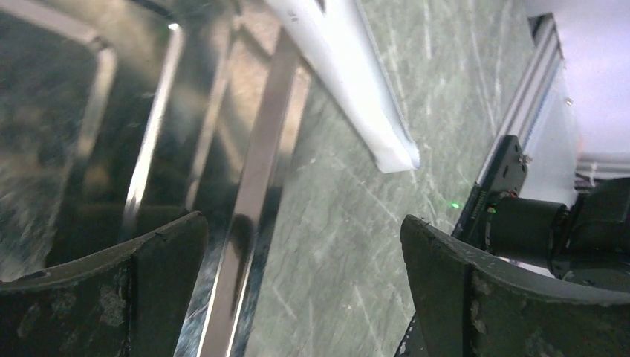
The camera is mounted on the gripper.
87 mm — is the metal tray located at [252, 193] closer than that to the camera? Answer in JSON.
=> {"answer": false}
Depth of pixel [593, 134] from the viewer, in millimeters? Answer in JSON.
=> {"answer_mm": 518}
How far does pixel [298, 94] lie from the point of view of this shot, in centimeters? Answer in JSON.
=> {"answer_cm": 17.7}
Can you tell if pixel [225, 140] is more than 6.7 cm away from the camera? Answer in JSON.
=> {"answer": true}
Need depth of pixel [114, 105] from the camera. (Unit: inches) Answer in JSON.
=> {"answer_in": 5.0}
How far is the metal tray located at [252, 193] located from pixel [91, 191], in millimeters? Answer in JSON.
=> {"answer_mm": 71}
